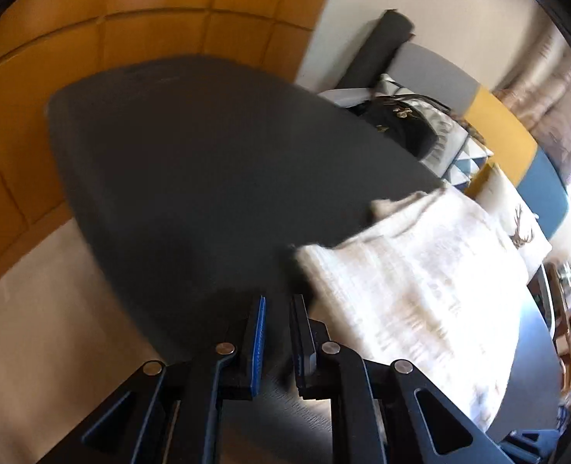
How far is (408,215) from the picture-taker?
0.647ft

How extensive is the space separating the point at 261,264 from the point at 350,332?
6.6cm

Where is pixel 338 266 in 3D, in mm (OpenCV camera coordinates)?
(32, 21, 141)

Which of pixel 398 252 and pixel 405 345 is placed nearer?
pixel 405 345

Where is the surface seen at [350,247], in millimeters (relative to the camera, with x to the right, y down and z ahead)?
(44, 10, 158)

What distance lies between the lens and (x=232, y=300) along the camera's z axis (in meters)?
0.126

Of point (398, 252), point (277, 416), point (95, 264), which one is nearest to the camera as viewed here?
point (277, 416)

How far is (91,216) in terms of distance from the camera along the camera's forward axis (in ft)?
0.432

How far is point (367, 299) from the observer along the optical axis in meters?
0.131

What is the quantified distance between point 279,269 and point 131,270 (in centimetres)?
9.2

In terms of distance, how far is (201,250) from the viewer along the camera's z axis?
0.464ft

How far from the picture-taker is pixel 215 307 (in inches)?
4.78

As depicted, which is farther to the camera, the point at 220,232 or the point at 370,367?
the point at 220,232

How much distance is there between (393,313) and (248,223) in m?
0.112

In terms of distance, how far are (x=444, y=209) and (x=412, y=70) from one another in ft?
2.763

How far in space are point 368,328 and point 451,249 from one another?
0.132m

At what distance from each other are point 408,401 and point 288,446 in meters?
0.074

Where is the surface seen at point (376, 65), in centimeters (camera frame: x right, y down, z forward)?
(37.1, -66.7, 73.3)

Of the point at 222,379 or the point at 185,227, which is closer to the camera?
the point at 222,379

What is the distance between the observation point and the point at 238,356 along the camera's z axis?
76mm

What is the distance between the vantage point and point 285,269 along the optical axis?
0.472ft

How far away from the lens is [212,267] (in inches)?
5.38

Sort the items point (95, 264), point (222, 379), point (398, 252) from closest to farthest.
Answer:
point (222, 379), point (95, 264), point (398, 252)
